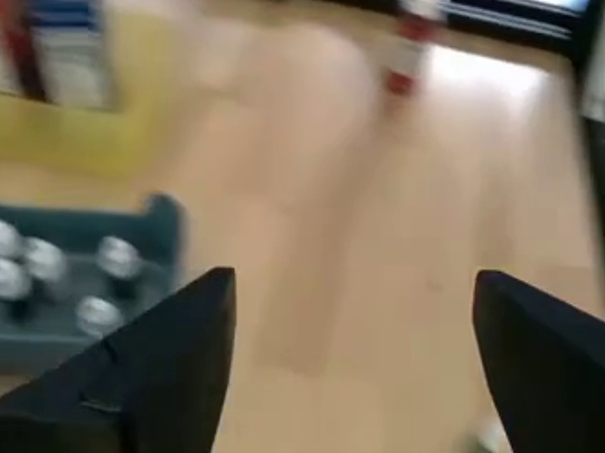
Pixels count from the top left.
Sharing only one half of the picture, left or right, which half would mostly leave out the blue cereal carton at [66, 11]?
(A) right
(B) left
A
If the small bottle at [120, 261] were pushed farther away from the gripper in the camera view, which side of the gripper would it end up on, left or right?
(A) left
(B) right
A
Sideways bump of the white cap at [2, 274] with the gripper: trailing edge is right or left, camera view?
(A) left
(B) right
B
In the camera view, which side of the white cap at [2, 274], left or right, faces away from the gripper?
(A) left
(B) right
A
